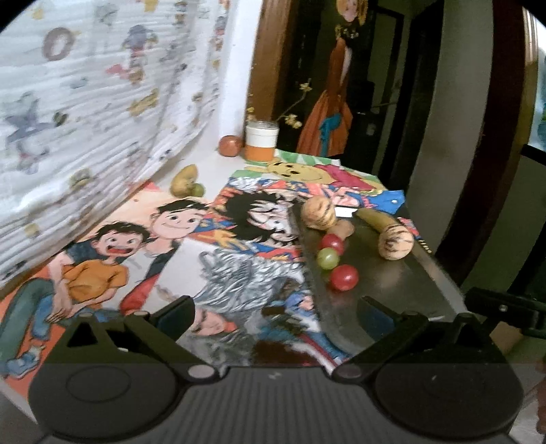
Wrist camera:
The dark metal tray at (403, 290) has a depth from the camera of 11.2 in.
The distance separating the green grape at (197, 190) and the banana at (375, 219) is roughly 12.1 in.
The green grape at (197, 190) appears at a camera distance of 16.3 in.
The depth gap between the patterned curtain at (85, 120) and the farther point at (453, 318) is 2.1 in.
